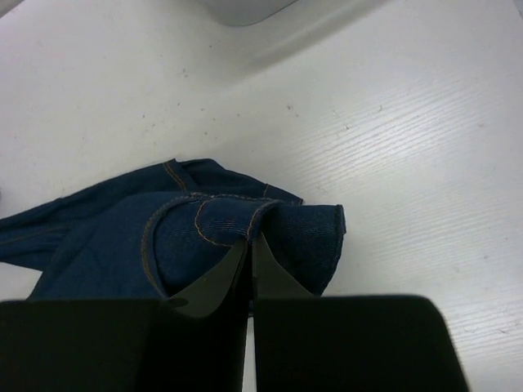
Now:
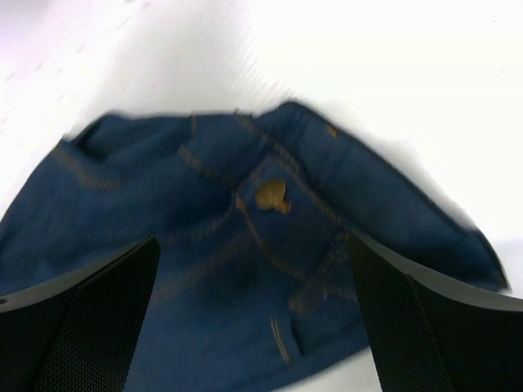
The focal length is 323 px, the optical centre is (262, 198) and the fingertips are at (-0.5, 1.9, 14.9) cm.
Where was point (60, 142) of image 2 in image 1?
[173, 160]
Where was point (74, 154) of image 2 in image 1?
[182, 174]
